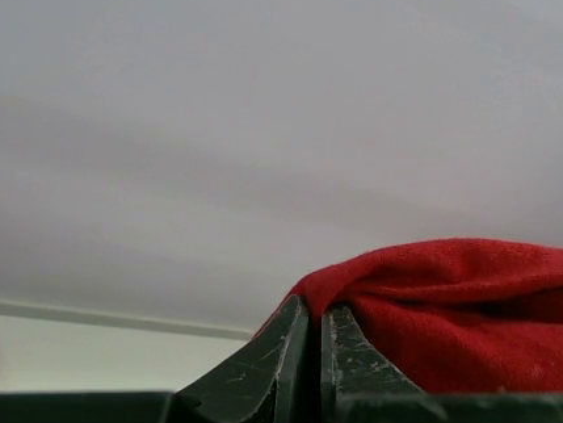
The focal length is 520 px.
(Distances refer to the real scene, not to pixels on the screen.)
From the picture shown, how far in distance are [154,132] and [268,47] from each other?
17.6 centimetres

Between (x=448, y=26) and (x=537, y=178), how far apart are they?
0.327 metres

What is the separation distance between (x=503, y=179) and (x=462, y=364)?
0.776 m

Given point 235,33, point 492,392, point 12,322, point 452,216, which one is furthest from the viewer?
point 452,216

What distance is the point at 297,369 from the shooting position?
94 millimetres

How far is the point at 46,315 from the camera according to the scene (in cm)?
75.2

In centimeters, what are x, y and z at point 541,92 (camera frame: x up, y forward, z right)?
(18.0, 75.1, 39.3)

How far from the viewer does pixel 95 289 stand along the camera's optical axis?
0.775 meters

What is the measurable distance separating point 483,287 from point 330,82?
1.897 feet

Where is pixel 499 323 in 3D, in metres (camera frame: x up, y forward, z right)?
(-0.030, 0.131, 0.059)

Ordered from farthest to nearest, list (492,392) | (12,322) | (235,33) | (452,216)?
(452,216) > (12,322) > (235,33) > (492,392)

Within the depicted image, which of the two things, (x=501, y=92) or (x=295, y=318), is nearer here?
(x=295, y=318)

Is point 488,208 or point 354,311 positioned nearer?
point 354,311

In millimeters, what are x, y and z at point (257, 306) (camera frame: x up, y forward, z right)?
(-159, 857, -38)

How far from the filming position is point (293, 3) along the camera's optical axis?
0.622 metres

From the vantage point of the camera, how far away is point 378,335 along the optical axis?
12.9cm

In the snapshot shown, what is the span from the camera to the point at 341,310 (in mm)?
125

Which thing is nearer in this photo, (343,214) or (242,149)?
(242,149)

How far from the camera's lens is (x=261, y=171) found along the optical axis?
73.0 centimetres

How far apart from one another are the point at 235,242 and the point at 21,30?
0.369 m

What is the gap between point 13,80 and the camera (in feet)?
2.004

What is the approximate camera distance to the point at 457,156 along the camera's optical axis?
0.781m
